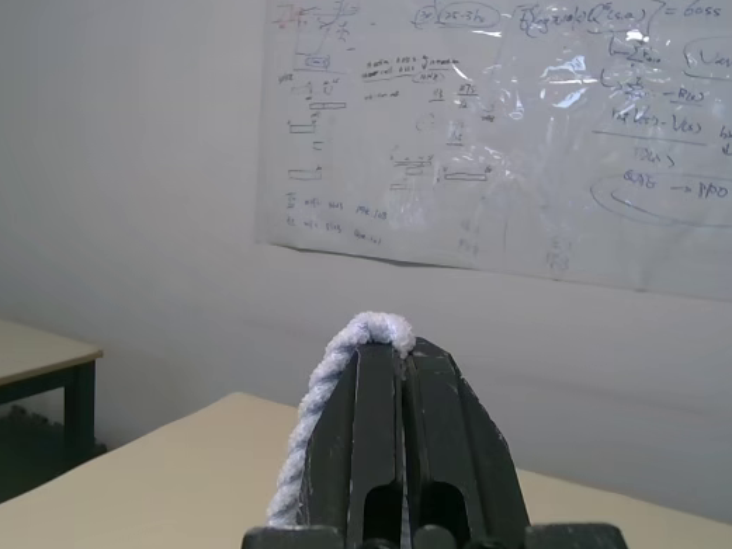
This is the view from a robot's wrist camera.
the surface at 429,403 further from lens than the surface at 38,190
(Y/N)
N.
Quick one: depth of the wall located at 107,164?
Approximately 117.4 cm.
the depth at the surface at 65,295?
I'd estimate 127.7 cm.
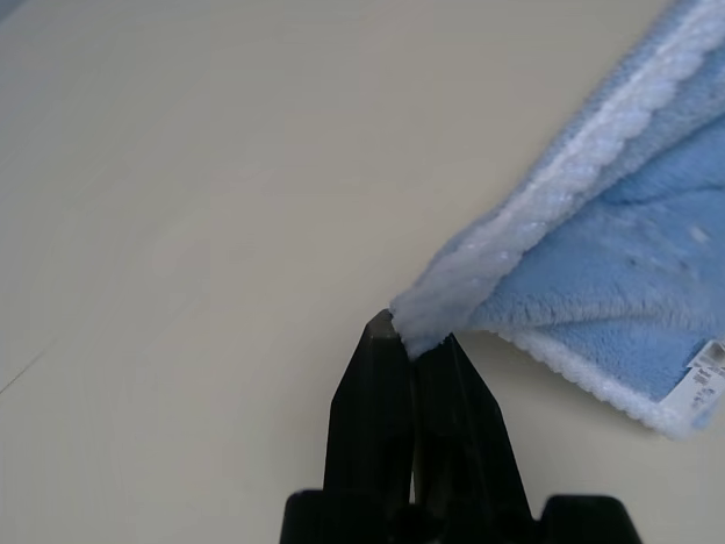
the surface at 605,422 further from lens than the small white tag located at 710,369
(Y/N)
Y.
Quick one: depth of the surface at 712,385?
Approximately 15.5 cm.
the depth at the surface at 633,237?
I'd estimate 16.5 cm.
